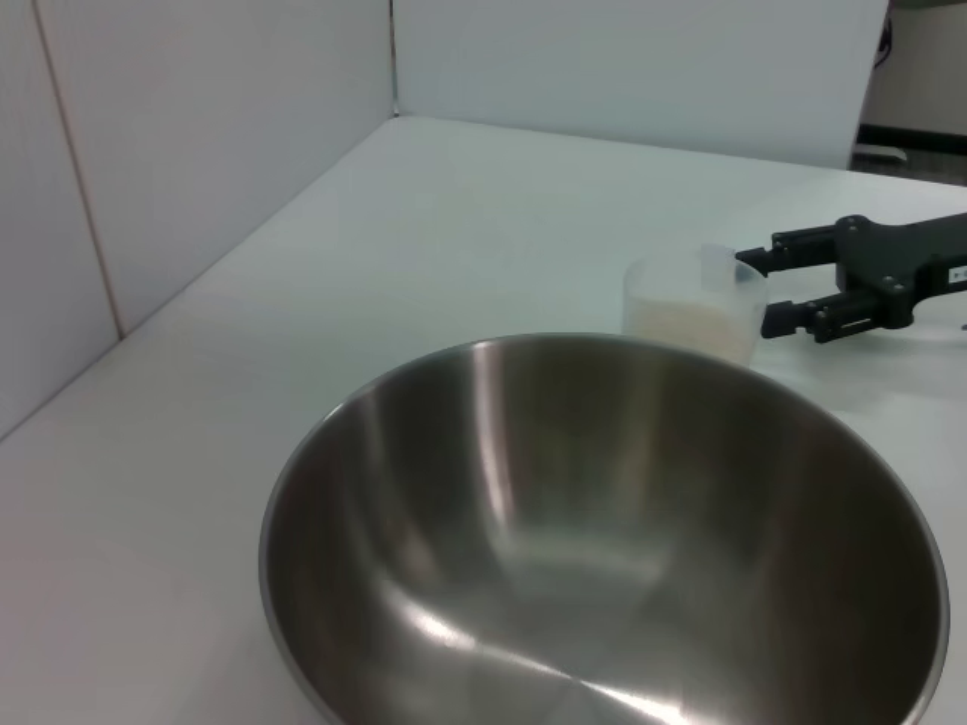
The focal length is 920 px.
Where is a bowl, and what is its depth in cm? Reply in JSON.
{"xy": [555, 529], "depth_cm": 40.9}
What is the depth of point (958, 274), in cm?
49.0
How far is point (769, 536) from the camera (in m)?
0.372
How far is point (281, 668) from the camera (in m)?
0.368
